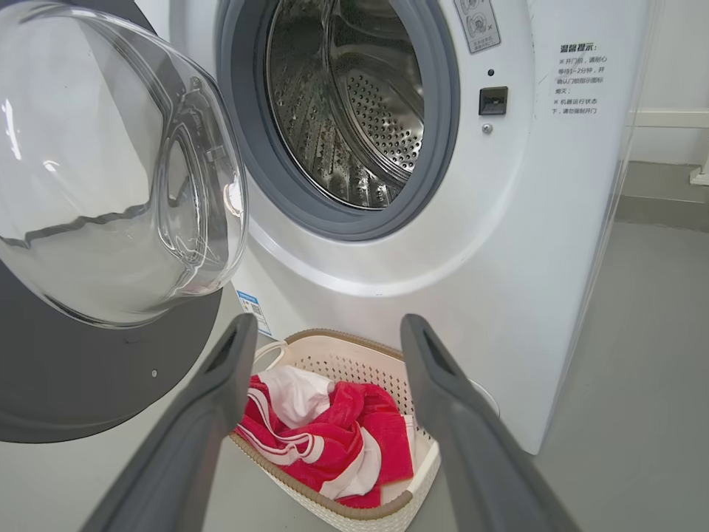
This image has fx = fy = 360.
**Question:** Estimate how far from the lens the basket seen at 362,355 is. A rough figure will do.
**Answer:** It's about 605 millimetres away.

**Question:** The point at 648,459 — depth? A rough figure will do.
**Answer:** Roughly 522 millimetres from the viewpoint.

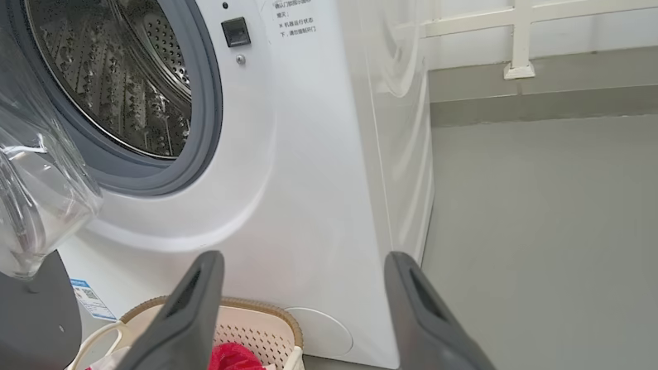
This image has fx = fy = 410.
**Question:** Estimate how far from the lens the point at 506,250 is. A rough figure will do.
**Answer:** It's about 738 millimetres away.

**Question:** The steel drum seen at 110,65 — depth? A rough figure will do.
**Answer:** Roughly 686 millimetres from the viewpoint.

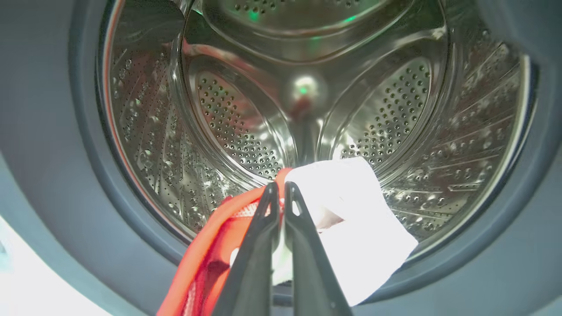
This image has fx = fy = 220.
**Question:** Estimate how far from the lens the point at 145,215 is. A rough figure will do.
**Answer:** It's about 208 millimetres away.

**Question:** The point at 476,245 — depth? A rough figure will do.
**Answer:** Roughly 129 millimetres from the viewpoint.

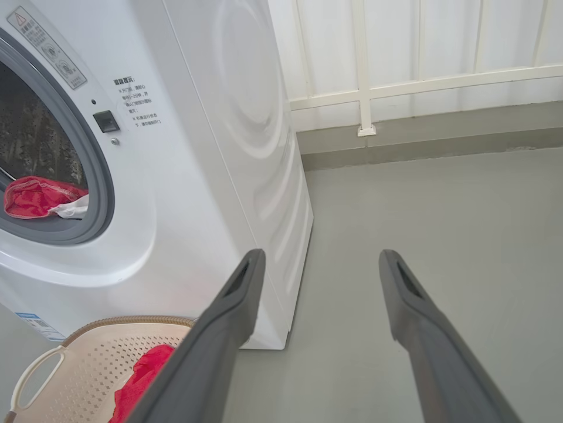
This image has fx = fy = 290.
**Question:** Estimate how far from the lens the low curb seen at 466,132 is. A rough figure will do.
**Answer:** It's about 993 millimetres away.

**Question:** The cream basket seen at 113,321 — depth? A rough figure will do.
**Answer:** Roughly 582 millimetres from the viewpoint.

